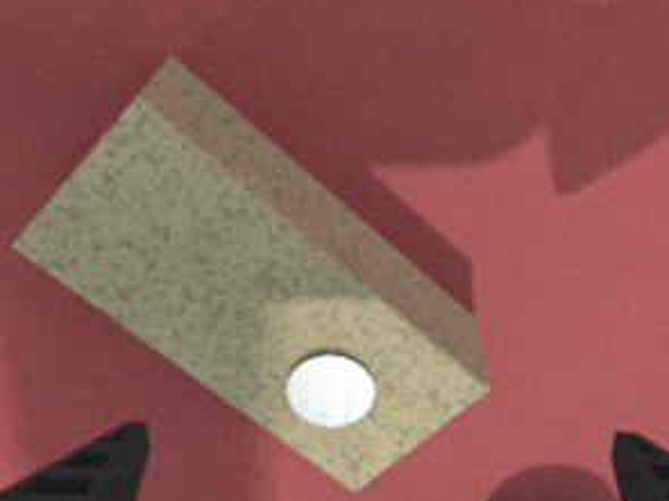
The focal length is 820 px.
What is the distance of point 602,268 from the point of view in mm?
216

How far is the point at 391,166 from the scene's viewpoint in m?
0.205

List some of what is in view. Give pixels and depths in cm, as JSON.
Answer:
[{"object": "box", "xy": [255, 275], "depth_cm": 18.3}, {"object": "coin", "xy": [329, 388], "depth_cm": 19.4}]

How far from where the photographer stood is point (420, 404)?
19.8cm

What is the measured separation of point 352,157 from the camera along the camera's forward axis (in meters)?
0.204
